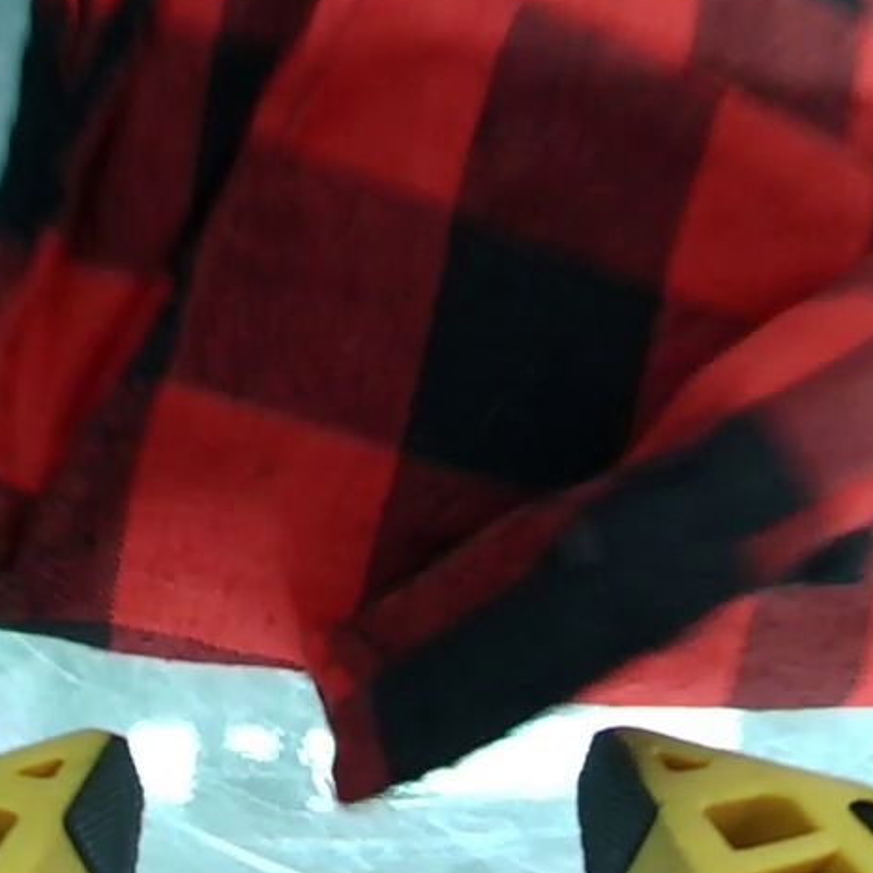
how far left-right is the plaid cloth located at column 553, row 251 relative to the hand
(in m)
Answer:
0.028 metres right
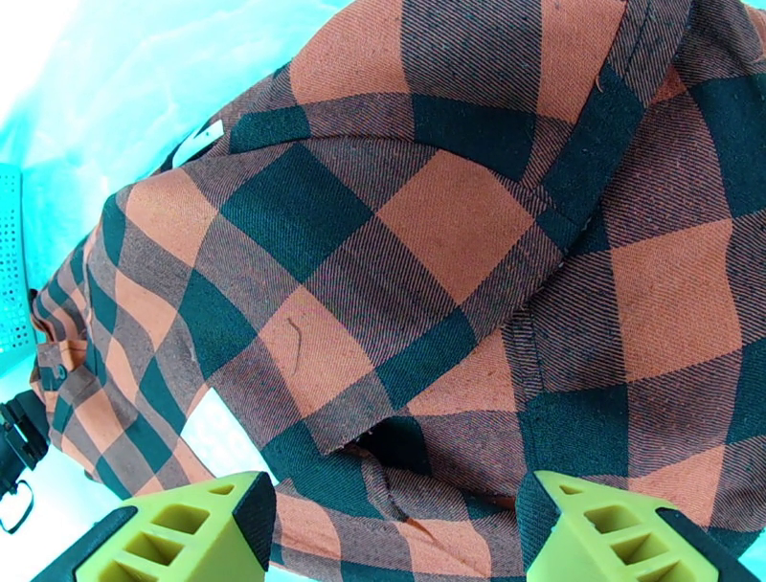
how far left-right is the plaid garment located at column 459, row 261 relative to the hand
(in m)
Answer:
0.016 metres right
